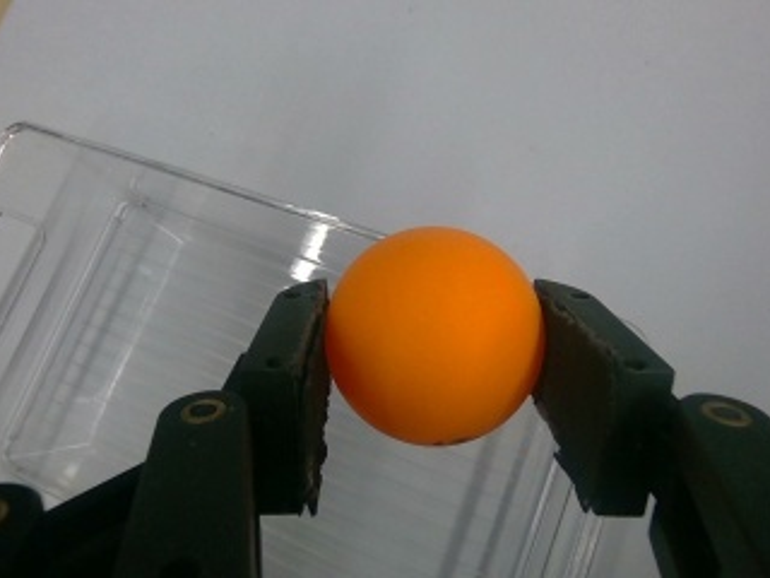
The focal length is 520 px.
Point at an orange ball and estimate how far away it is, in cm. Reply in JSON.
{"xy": [436, 323], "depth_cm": 7.3}
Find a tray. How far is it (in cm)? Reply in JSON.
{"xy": [109, 270], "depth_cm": 28.1}
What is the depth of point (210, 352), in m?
0.263
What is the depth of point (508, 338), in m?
0.076
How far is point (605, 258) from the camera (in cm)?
24.8
